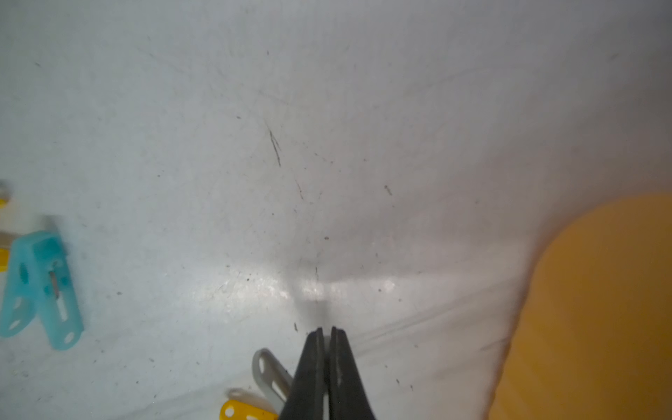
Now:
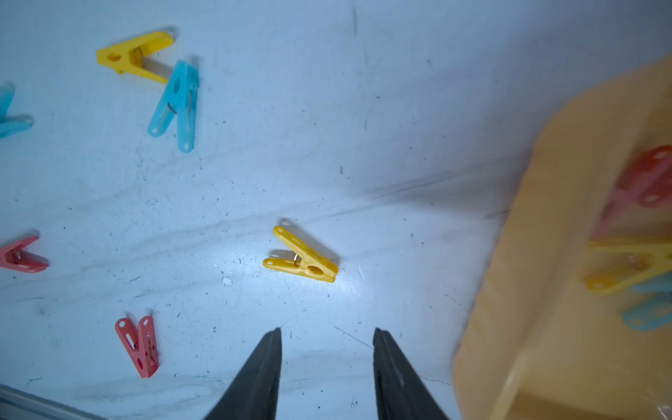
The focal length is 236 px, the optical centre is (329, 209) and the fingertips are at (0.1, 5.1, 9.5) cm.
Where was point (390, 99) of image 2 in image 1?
[344, 238]
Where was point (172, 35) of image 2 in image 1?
[2, 193]
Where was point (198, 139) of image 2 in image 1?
[87, 318]
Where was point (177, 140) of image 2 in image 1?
[51, 337]
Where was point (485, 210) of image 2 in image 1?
[480, 342]
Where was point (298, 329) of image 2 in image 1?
out of view
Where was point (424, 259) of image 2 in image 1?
[416, 403]
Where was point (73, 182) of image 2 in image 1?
out of view
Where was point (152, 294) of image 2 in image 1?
out of view
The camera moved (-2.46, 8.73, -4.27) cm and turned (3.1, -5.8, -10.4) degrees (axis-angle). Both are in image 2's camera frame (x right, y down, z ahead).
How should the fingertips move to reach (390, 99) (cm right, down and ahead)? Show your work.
Same point in image 1: (344, 238)
Lens distortion: small
With the camera's turn undone = (344, 238) rotated by (-3.1, 5.8, 10.4) degrees = (362, 256)
Disparity in y = 256 - 99 = 157 px
Pixels from centre = 256 - 209 = 47 px
Depth = (focal length * move down - pixels from centre * move ahead) / disparity = (236 * 8.73 - 47 * (-4.27)) / 157 = (2060.28 - (-200.69)) / 157 = 2260.97 / 157 = 14.4 cm
Right of the camera ≈ 3.7 cm
Down from the camera ≈ -6.3 cm
Offset = (right, down, depth) - fingertips = (3.7, -6.3, 14.4) - (0.1, 5.1, 9.5) = (3.6, -11.4, 4.9) cm
Is that point where the fingertips would close? no
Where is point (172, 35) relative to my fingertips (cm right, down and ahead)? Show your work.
Same point in image 1: (2, 193)
Lens distortion: small, but non-square pixels can throw off triangulation
Estimated depth ≈ 16.5 cm
Right of the camera ≈ -11.0 cm
Down from the camera ≈ -11.4 cm
Offset = (right, down, depth) - fingertips = (-11.0, -11.4, 16.5) - (0.1, 5.1, 9.5) = (-11.1, -16.5, 7.0) cm
Is that point where the fingertips would close? no
